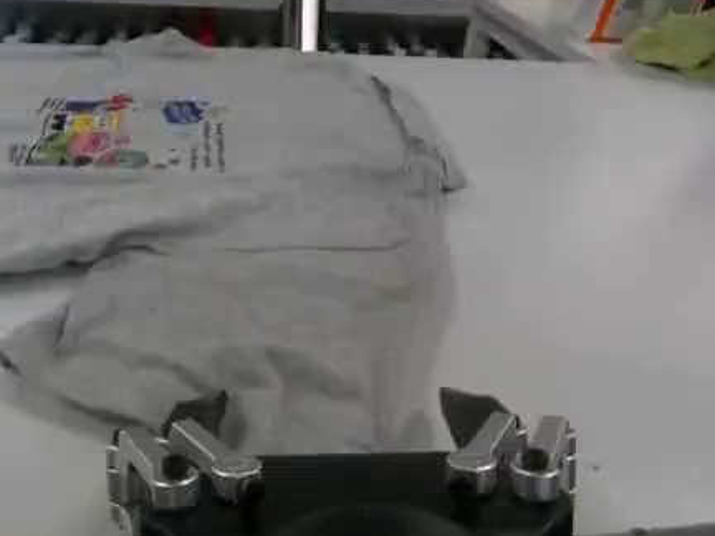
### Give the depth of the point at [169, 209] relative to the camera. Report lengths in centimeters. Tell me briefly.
Around 31.6 centimetres.

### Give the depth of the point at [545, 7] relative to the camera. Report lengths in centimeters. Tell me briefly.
Around 100.4 centimetres.

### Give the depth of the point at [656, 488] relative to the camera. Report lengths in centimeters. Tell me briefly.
Around 21.6 centimetres.

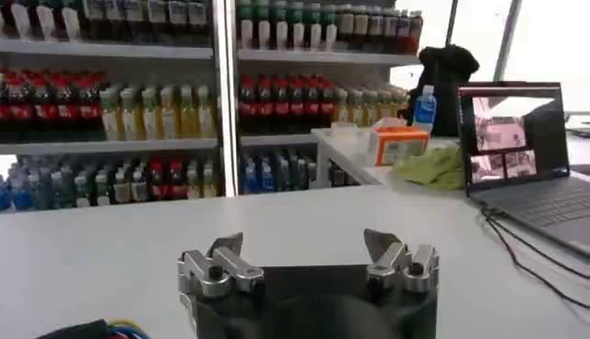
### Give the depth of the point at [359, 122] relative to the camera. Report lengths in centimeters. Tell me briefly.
Around 146.1 centimetres.

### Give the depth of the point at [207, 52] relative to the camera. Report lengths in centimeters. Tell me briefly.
Around 121.3 centimetres.

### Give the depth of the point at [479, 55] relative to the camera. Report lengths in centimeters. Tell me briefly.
Around 222.8 centimetres.

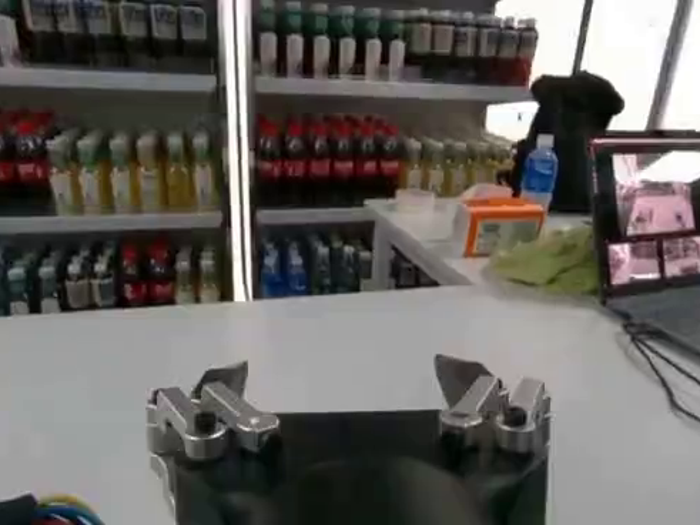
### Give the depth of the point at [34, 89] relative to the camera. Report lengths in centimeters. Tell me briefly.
Around 139.1 centimetres.

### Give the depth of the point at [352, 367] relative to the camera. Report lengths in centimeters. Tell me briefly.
Around 49.6 centimetres.

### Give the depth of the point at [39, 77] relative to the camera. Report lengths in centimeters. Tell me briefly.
Around 111.0 centimetres.

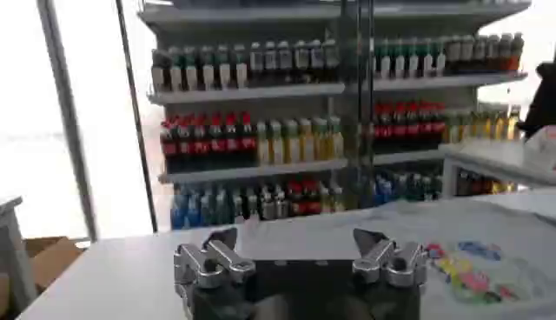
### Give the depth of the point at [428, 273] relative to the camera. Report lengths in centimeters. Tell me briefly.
Around 41.2 centimetres.

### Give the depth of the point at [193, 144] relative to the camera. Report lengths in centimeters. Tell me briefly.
Around 130.2 centimetres.

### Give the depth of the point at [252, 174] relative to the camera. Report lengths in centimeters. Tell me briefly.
Around 134.4 centimetres.

